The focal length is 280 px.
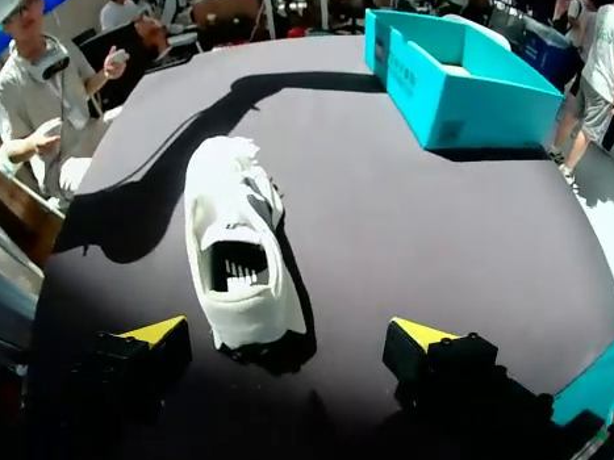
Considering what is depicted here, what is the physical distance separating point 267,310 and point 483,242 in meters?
0.29

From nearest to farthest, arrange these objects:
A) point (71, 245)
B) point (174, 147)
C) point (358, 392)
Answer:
point (358, 392)
point (71, 245)
point (174, 147)

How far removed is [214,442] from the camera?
0.20 m

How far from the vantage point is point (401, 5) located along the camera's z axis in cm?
305.7

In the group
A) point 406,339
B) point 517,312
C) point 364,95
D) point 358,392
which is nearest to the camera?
point 406,339

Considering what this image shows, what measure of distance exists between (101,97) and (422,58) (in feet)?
5.80

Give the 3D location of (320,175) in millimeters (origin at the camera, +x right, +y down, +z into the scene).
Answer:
(19, -76, 382)

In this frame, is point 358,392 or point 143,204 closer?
point 358,392

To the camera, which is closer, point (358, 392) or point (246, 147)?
point (358, 392)

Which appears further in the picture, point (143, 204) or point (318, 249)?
point (143, 204)

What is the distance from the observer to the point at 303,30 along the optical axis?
6.335 feet

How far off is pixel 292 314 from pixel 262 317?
0.04m

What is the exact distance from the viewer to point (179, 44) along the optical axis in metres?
2.02

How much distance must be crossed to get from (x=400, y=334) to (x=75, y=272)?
0.43 m

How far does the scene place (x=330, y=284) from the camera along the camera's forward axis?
0.969 feet

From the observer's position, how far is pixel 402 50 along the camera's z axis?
0.38 m

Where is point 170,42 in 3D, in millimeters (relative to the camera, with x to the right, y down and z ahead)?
(-1310, -1836, 2010)

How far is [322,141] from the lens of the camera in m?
0.42

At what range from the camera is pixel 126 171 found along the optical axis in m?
0.41

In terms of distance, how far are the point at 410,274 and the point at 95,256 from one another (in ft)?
1.40

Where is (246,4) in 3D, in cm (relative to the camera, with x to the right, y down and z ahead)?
(-49.1, -196.1, 177.9)

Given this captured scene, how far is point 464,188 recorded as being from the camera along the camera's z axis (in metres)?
0.36

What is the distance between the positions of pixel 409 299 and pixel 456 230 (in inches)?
4.68
